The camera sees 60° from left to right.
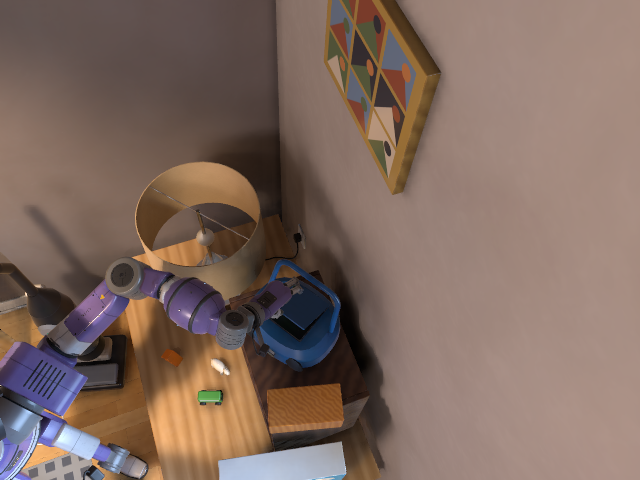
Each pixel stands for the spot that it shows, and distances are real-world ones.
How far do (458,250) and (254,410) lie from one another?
137.7 centimetres

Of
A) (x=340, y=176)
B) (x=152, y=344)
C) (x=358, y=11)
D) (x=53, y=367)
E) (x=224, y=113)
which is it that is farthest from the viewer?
(x=152, y=344)

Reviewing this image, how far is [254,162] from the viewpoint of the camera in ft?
7.029

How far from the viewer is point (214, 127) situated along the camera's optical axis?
6.208ft

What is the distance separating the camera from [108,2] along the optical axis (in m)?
1.369

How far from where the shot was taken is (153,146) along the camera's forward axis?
6.114ft

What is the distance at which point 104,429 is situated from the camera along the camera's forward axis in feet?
7.939

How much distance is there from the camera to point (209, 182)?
75.09 inches

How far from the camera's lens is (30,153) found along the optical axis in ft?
5.559

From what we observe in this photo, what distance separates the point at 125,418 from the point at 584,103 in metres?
2.390

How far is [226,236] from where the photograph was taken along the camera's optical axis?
239.1 cm

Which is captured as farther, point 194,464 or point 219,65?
point 194,464

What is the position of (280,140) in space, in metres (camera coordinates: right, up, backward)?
(-0.148, 0.372, -2.071)

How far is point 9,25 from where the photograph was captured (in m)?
1.328

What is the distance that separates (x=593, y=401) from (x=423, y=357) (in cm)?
57.5

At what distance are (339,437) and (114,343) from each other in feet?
3.841

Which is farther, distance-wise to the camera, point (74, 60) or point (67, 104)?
point (67, 104)

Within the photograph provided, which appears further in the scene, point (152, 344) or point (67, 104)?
point (152, 344)

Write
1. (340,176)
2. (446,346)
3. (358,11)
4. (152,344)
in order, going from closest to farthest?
(358,11), (446,346), (340,176), (152,344)

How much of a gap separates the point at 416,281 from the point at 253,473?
0.746 m

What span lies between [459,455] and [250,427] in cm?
101.3

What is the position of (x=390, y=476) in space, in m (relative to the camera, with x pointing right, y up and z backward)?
(0.250, -0.840, -1.968)

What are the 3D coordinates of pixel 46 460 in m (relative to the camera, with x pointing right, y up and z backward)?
(-1.160, -0.935, -2.350)
